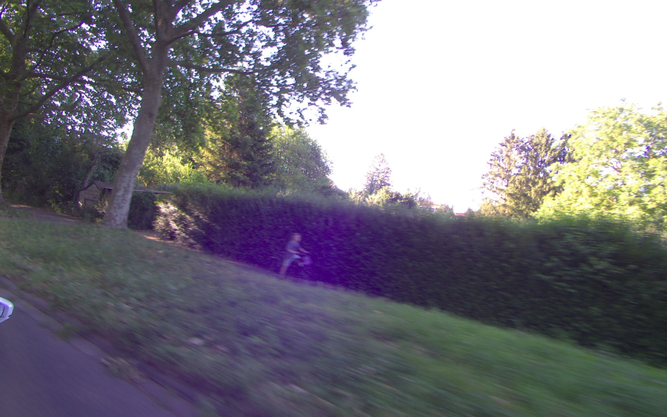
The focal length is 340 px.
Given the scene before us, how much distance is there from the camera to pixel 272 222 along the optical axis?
12.8 m

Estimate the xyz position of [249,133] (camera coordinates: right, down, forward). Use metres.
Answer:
(-9.62, -9.21, 38.80)

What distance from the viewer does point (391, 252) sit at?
10.4 meters

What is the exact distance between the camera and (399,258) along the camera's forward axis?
33.7ft

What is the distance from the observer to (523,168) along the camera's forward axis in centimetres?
5278

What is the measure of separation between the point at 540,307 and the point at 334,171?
230ft

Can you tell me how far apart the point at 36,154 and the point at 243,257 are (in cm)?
2818

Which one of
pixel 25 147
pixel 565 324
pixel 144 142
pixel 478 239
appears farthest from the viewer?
pixel 25 147

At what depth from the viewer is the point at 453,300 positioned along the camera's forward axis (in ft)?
30.6

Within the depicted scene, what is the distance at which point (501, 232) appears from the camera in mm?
9264

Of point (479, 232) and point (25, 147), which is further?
point (25, 147)

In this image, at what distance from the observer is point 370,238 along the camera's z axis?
10.7m

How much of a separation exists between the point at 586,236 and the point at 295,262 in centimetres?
757

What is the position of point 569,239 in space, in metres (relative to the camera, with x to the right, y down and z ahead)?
(5.92, 0.53, 8.64)

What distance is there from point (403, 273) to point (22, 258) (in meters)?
8.57

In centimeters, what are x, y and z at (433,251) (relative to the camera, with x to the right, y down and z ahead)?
(284, 93, 989)

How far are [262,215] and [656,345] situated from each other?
11549 millimetres

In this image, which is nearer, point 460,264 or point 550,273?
point 550,273

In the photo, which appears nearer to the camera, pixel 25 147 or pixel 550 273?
pixel 550 273

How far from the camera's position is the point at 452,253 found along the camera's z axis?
9.57 m

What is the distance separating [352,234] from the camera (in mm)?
11017

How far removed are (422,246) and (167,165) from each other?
42.1 meters

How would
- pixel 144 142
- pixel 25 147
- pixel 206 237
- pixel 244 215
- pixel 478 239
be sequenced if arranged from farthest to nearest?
pixel 25 147
pixel 206 237
pixel 244 215
pixel 144 142
pixel 478 239
